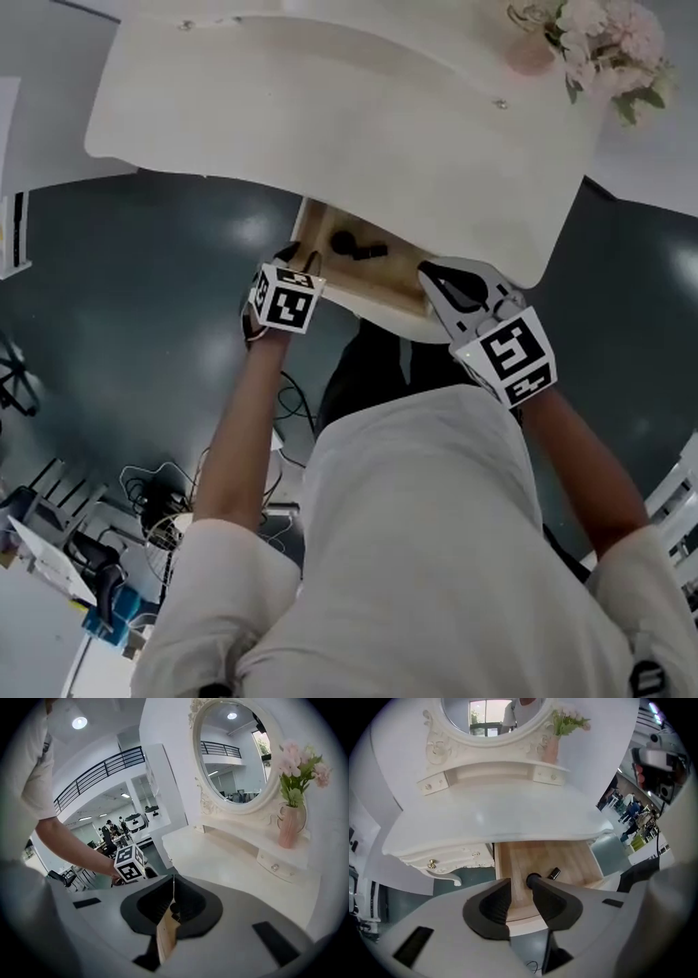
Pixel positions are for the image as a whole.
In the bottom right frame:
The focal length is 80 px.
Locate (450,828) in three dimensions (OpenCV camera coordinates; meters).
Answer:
(-0.166, -0.021, 0.153)

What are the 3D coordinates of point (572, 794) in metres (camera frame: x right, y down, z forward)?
(0.241, -0.215, 0.341)

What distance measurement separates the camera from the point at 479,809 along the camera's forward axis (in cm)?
19.6

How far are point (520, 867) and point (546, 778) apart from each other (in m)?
0.396

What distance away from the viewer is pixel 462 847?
186mm

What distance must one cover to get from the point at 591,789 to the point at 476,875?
4.200 feet

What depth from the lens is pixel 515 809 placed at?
0.211 m

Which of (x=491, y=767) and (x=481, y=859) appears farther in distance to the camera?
(x=491, y=767)

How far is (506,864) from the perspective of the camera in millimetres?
261

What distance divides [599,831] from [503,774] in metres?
0.482

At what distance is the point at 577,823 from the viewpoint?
0.220 m

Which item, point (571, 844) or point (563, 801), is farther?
point (571, 844)

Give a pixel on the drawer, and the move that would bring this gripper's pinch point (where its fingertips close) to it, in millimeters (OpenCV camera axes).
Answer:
(523,854), offset (-6, 3, 175)

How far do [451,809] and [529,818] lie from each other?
0.221 m

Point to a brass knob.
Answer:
[432, 864]

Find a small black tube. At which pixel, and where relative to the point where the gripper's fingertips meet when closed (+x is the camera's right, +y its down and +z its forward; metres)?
(553, 874), offset (0.088, 0.061, 0.133)

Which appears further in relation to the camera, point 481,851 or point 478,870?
point 478,870

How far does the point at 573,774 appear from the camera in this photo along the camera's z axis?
41.8cm

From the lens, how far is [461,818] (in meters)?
0.173

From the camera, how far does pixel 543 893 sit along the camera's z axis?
80 mm
